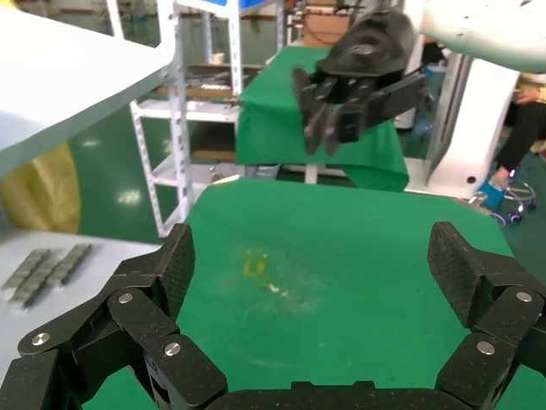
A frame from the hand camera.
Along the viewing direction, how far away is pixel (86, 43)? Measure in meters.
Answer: 0.54 metres.
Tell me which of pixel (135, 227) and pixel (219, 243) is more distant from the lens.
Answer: Pixel (135, 227).
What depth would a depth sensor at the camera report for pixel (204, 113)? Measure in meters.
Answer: 1.40 metres.
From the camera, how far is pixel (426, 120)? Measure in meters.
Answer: 3.25 metres.
